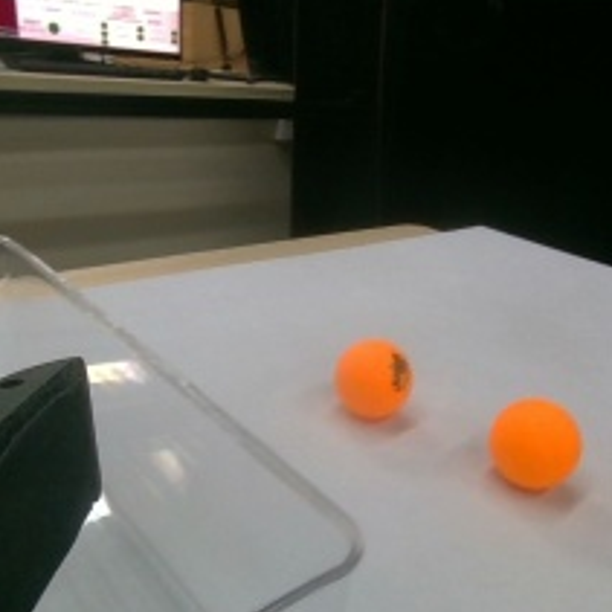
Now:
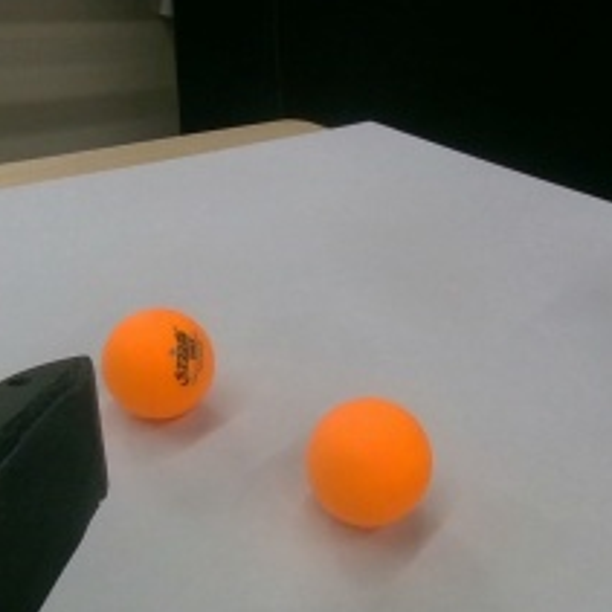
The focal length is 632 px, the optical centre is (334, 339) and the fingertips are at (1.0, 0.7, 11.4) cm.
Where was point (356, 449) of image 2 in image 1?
[532, 427]
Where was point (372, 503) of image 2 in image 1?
[540, 470]
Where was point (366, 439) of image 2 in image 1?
[539, 421]
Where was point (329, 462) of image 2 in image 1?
[507, 440]
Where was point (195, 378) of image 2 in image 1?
[404, 387]
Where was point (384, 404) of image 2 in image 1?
[548, 402]
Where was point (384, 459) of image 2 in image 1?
[549, 438]
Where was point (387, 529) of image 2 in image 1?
[550, 492]
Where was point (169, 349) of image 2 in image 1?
[387, 365]
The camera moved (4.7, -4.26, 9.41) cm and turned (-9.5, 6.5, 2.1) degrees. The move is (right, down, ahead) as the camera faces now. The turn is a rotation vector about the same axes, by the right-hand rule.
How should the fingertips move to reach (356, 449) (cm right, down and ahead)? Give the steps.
Match in image 1: (532, 427)
Lens distortion: small
With the camera's turn undone = (532, 427) rotated by (9.5, -6.5, -2.1) degrees = (455, 315)
Disparity in y = 315 - 449 = -134 px
Pixels from centre = 315 - 339 = -24 px
Depth = (focal length · move down - pixels from centre · move ahead) / disparity = (632 · (-4.26) - (-24) · 9.41) / (-134) = (-2692.32 - (-225.84)) / (-134) = -2466.48 / (-134) = 18.4 cm
Right of the camera = (x - centre x) · depth / focal length = (356 - 334) · 18.4 / 632 = 0.6 cm
Down from the camera = (y - centre y) · depth / focal length = (449 - 339) · 18.4 / 632 = 3.2 cm
Offset = (right, down, depth) - fingertips = (0.6, 3.2, 18.4) - (1.0, 0.7, 11.4) = (-0.4, 2.5, 7.0) cm
Between the fingers? no
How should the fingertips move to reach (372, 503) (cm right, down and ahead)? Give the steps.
Match in image 1: (540, 470)
Lens distortion: small
With the camera's turn undone = (540, 470) rotated by (9.5, -6.5, -2.1) degrees = (463, 355)
Disparity in y = 355 - 503 = -148 px
Pixels from centre = 355 - 339 = 16 px
Depth = (focal length · move down - pixels from centre · move ahead) / disparity = (632 · (-4.26) - 16 · 9.41) / (-148) = (-2692.32 - 150.56) / (-148) = -2842.88 / (-148) = 19.2 cm
Right of the camera = (x - centre x) · depth / focal length = (372 - 334) · 19.2 / 632 = 1.2 cm
Down from the camera = (y - centre y) · depth / focal length = (503 - 339) · 19.2 / 632 = 5.0 cm
Offset = (right, down, depth) - fingertips = (1.2, 5.0, 19.2) - (1.0, 0.7, 11.4) = (0.2, 4.3, 7.8) cm
Between the fingers? no
